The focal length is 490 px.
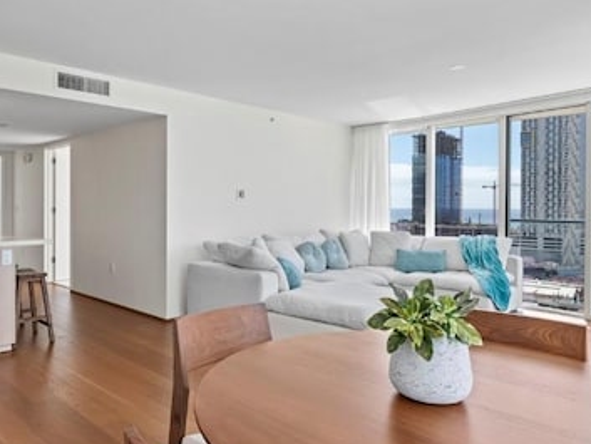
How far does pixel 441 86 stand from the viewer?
5.15 meters

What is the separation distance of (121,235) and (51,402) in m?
2.89

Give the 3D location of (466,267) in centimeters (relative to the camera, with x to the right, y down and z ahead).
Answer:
(189, 50, 582)

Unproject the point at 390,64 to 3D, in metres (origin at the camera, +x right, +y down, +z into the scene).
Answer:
(0.81, -1.37, 4.34)

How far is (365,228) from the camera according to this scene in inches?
288

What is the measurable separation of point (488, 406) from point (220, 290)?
3646 millimetres

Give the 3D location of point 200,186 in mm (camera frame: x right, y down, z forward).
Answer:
(-1064, -388, 5317)

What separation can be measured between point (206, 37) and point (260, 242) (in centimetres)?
225

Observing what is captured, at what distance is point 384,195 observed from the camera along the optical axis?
7221 mm

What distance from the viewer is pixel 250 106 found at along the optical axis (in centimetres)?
591

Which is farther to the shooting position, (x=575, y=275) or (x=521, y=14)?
(x=575, y=275)

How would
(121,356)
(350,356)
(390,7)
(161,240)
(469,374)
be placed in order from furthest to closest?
(161,240), (121,356), (390,7), (350,356), (469,374)

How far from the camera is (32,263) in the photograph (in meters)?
7.42

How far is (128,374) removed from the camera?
135 inches

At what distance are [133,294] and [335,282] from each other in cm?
225

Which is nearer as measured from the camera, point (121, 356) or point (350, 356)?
point (350, 356)

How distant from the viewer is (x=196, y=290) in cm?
490

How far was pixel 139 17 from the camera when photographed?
10.0ft

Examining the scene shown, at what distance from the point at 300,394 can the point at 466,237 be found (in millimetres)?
5192

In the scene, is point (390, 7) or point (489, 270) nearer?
point (390, 7)

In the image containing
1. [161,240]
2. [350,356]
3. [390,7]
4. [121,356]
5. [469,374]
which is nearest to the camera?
[469,374]

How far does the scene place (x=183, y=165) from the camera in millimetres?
5128

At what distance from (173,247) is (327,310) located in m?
2.05
